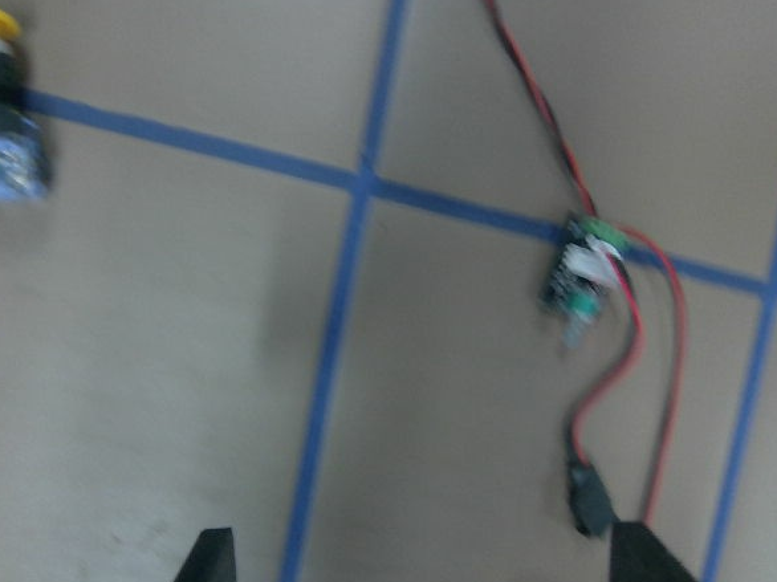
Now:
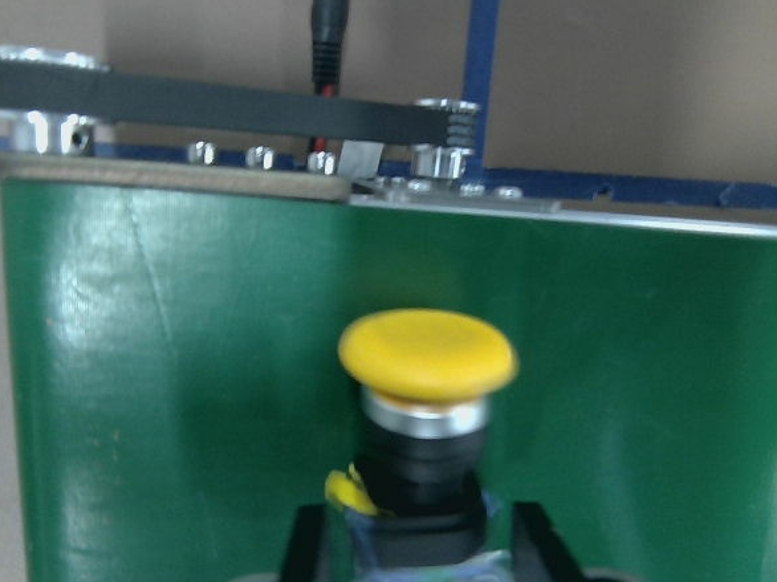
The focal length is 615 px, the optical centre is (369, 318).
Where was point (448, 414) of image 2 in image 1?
out of view
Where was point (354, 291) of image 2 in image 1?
out of view
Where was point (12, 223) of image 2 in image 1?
out of view
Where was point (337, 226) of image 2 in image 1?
out of view
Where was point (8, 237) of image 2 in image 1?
out of view
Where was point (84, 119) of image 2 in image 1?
out of view
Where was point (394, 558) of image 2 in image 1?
out of view
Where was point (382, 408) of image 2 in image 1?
out of view
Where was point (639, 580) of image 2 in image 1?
out of view
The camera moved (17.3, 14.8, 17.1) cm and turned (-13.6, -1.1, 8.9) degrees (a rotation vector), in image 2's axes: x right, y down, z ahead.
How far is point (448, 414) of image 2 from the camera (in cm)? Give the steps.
Match in image 1: out of view, so can't triangulate
Depth ≈ 13.1 cm
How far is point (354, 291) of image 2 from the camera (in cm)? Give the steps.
Match in image 1: out of view, so can't triangulate
Depth ≈ 15.1 cm
